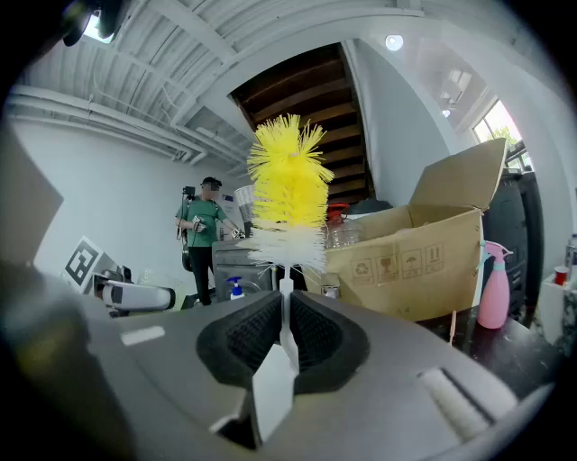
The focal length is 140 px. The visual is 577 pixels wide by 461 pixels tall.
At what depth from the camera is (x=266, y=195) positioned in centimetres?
10.1

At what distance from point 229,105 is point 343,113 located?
1.298 m

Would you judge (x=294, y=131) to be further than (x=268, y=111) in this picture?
No

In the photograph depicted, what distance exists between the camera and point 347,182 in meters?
1.986

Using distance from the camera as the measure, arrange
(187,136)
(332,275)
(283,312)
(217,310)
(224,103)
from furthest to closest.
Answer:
(187,136)
(224,103)
(332,275)
(283,312)
(217,310)

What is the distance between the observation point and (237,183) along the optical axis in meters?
2.993

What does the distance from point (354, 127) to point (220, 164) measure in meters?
2.440

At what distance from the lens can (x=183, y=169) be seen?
184.4 cm

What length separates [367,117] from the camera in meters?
1.180

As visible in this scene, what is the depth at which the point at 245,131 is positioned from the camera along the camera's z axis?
165.1 centimetres

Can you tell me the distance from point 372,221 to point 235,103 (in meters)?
1.810

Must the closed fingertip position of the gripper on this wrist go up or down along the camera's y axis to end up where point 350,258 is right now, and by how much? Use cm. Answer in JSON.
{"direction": "down", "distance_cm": 3.7}

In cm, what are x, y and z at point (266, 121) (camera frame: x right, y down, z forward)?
(-27.0, -125.0, 142.3)

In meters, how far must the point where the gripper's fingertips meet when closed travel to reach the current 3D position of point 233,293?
0.351

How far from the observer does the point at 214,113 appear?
4.491ft

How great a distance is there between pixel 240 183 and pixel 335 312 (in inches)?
132.99

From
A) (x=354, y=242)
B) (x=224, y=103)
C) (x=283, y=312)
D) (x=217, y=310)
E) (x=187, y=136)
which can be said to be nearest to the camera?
(x=217, y=310)

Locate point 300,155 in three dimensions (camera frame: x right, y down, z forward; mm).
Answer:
(9, -54, 100)

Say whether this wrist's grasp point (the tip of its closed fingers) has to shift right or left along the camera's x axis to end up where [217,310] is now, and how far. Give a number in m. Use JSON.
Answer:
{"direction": "left", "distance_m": 0.031}

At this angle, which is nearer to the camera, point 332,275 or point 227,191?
point 332,275

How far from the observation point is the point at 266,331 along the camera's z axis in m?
0.076

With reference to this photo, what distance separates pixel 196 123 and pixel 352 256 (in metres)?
2.337

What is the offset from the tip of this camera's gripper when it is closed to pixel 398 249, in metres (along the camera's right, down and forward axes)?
(0.265, 0.008, 0.160)

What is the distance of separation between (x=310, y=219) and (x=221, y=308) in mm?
83

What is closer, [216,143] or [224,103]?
[224,103]

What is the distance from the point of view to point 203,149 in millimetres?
1736

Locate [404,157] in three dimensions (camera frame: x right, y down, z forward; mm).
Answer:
(880, -507, 793)
